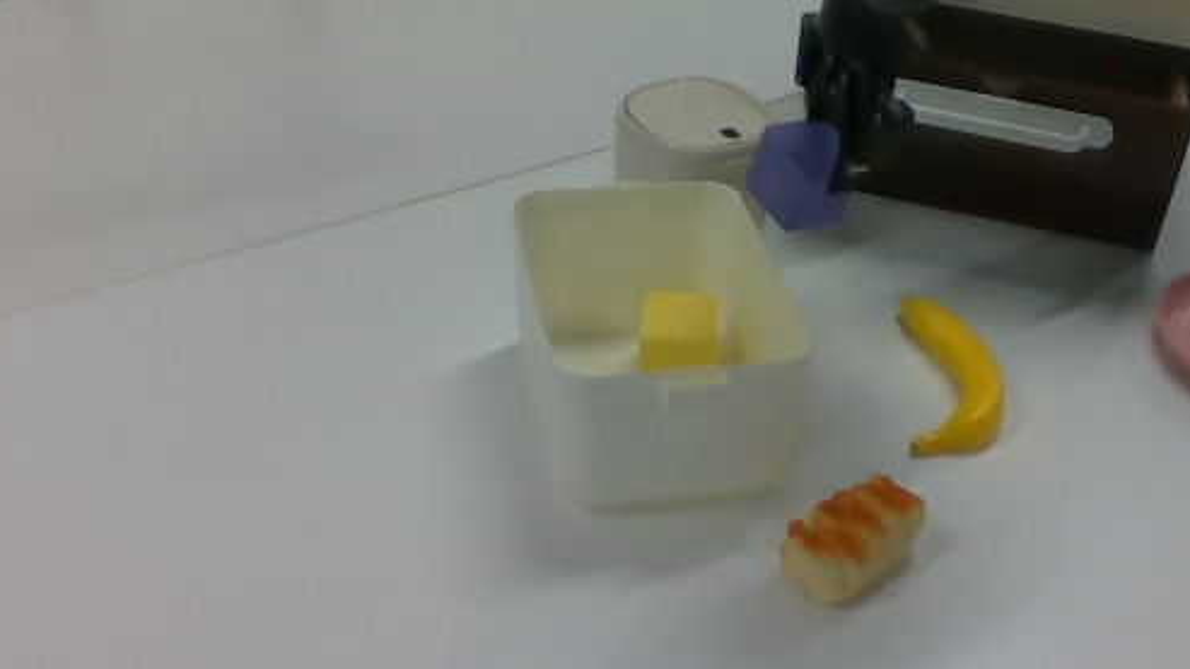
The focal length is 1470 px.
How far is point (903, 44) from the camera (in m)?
1.043
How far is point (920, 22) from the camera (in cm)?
104.0
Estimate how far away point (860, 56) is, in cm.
104.4
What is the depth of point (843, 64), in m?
1.091
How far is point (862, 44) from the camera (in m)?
1.038
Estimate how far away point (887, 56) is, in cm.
104.4
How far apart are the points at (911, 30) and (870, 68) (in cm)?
4.2
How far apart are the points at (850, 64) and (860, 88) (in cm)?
2.1
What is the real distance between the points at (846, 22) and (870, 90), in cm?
5.6
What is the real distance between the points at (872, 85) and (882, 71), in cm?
1.3
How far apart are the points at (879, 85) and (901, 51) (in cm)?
2.9
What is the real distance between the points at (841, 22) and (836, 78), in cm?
7.4
